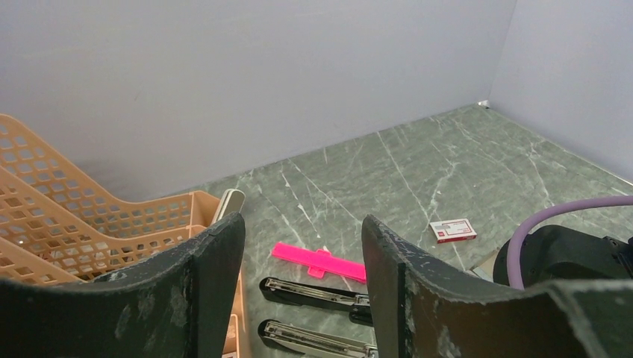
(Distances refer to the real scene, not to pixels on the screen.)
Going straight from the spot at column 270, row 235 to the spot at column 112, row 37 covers 408 millimeters.
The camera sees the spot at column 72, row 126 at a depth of 548 millimeters.
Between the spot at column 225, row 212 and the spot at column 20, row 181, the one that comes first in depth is the spot at column 20, row 181.
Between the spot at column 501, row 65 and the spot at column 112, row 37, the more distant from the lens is the spot at column 501, row 65.
